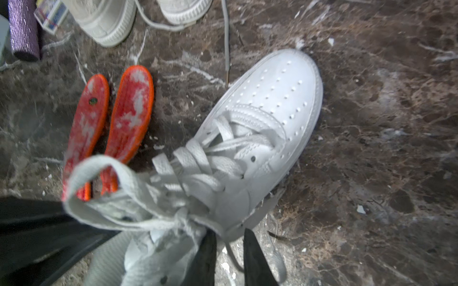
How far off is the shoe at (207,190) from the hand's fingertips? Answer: 3.1cm
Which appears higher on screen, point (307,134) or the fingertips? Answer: Point (307,134)
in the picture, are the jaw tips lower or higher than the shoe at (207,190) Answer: Lower
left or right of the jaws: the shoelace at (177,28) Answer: Left
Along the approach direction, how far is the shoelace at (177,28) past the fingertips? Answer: 21.5cm
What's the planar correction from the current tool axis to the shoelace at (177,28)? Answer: Left by 7.3cm, up by 12.8cm
